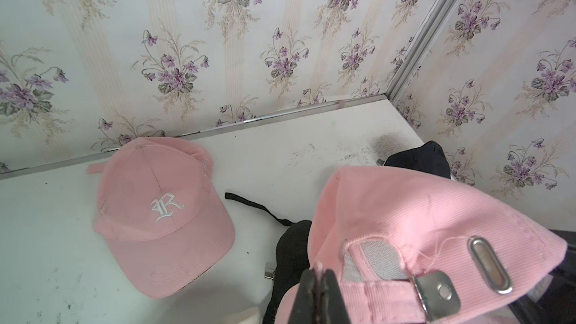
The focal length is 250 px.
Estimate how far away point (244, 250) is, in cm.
44.1
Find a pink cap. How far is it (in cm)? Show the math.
Location: (164, 223)
Opposite edges: (120, 148), (206, 270)
Apparent size = √((206 − 120)² + (270 − 148)²) = 149 px
True size ≈ 23.3 cm
Distance from the camera = focal length × true size / apparent size = 250 × 23.3 / 149 = 39.1 cm
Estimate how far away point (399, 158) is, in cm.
58.2
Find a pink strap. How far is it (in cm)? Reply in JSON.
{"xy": [379, 302], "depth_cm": 10.6}
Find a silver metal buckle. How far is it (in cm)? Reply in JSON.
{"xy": [438, 295], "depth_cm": 11.7}
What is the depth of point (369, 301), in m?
0.10
